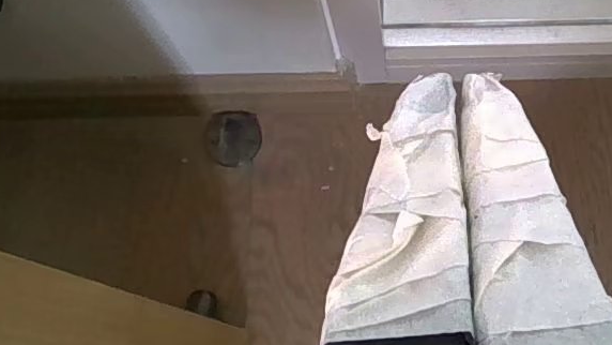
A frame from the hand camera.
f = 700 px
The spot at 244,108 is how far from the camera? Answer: Relative to the camera, the spot at 244,108 sits at a depth of 79 cm.
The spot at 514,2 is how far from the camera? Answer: Relative to the camera, the spot at 514,2 sits at a depth of 72 cm.
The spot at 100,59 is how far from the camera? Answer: Relative to the camera, the spot at 100,59 sits at a depth of 71 cm.
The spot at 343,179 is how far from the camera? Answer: Relative to the camera, the spot at 343,179 sits at a depth of 76 cm.
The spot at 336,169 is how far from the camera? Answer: Relative to the camera, the spot at 336,169 sits at a depth of 77 cm.
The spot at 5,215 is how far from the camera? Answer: Relative to the camera, the spot at 5,215 sits at a depth of 81 cm.
